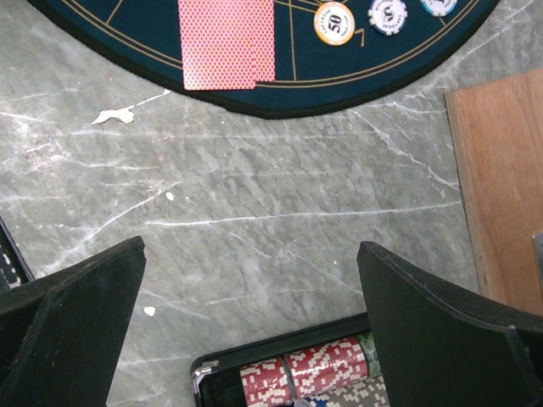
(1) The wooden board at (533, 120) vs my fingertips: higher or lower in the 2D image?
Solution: higher
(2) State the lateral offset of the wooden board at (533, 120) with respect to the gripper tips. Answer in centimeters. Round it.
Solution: 29 right
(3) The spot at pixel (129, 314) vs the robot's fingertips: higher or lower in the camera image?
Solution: lower
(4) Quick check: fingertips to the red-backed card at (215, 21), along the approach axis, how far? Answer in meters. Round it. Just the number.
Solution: 0.25
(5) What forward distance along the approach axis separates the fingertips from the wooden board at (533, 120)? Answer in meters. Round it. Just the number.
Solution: 0.23
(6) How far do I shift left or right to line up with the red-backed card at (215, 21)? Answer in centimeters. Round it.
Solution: 4 left
